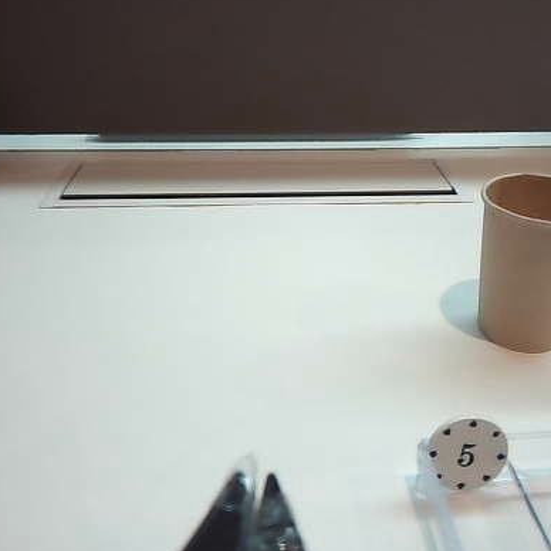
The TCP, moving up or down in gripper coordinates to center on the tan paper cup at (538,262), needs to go 10.6 centimetres down.
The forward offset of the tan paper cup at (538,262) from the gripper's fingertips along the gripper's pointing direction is 24.8 centimetres.
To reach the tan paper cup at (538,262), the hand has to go right.
